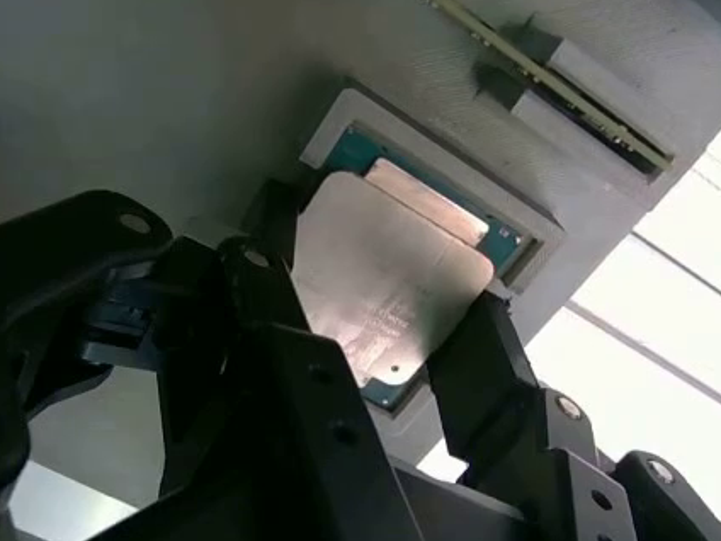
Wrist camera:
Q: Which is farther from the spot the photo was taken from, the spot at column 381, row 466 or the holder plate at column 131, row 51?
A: the holder plate at column 131, row 51
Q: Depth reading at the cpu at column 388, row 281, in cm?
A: around 14.5 cm
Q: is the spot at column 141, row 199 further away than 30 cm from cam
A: no
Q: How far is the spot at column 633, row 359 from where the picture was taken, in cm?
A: around 18.2 cm
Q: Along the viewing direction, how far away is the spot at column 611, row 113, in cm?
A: around 12.4 cm
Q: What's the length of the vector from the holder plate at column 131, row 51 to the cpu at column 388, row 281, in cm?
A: around 7.2 cm
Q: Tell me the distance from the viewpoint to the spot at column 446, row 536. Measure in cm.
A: around 8.0 cm
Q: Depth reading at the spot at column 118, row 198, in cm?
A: around 10.9 cm
